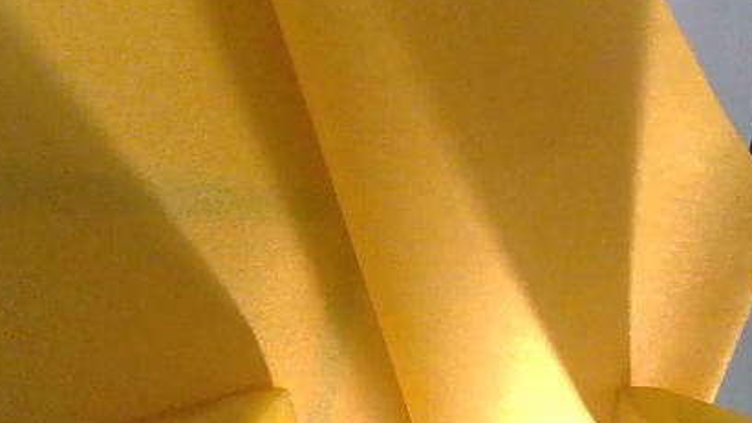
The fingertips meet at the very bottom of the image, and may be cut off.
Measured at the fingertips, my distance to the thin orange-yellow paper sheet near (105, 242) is 4.8 centimetres.
